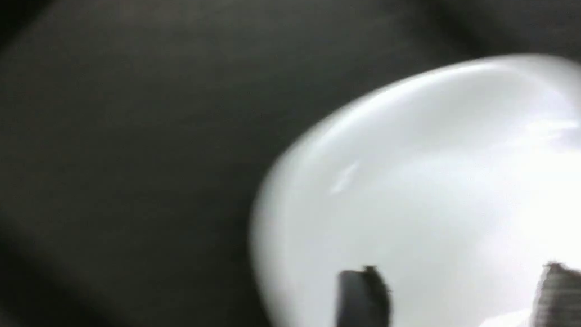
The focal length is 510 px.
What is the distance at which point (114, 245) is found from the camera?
6.76 inches

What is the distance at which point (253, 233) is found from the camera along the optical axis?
0.180 m

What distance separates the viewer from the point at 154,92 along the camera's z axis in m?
0.170

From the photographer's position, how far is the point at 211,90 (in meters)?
0.174

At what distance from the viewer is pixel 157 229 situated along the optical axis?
0.174 m

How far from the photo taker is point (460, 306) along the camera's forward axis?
0.557ft

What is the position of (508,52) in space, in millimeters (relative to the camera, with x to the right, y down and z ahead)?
(81, -41, 195)

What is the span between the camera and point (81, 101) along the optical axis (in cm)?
16.6

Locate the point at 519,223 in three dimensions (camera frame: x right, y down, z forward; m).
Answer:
(0.079, 0.021, 0.178)

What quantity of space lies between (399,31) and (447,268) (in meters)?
0.085

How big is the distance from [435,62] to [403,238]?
0.066 metres

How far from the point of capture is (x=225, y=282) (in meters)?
0.180

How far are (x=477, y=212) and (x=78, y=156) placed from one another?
0.440ft

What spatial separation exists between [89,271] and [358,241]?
92 mm

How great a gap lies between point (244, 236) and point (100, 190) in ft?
0.170

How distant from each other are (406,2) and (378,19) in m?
0.012

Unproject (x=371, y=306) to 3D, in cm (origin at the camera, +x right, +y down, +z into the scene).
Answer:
(1.6, 2.8, 9.9)

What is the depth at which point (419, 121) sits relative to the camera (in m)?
0.165
